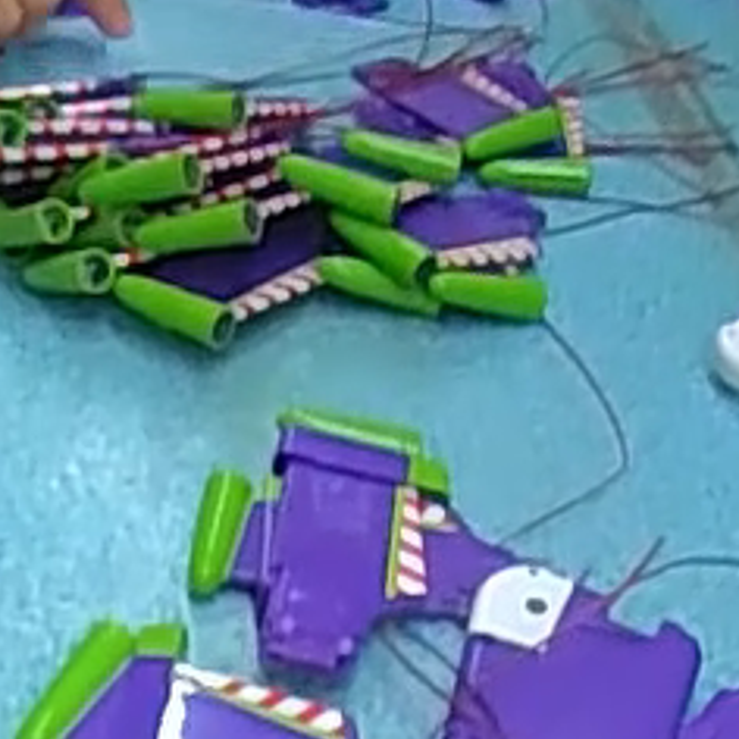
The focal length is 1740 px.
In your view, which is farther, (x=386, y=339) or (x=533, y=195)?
(x=533, y=195)

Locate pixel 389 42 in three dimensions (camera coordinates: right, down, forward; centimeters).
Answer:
(0.8, -12.4, 65.9)

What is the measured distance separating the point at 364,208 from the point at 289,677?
0.533ft

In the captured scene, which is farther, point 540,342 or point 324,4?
point 324,4

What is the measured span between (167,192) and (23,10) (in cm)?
14.5

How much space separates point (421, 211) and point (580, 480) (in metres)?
0.116

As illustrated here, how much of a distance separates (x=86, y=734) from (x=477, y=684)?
84 mm

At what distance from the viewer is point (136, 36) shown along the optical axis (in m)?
0.637

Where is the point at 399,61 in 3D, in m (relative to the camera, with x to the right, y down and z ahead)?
(0.011, -0.115, 0.647)

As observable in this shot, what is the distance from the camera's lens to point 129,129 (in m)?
0.546

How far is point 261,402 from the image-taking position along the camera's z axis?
0.480 meters

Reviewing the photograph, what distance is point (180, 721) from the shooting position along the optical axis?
375mm

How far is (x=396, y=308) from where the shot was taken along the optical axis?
0.514m

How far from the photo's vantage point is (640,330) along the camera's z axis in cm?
52.8

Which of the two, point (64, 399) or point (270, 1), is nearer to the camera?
point (64, 399)

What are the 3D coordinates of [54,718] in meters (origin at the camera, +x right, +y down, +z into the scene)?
(-0.067, 0.074, 0.371)

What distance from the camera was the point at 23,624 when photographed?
0.406 metres

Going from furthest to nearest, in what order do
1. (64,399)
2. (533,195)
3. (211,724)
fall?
(533,195)
(64,399)
(211,724)

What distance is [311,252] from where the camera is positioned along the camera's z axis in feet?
1.680

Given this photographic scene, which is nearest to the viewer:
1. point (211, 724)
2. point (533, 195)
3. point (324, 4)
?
point (211, 724)

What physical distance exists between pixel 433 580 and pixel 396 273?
0.390ft

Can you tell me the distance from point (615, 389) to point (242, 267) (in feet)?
0.370

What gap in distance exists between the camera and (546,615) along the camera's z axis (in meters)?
0.399
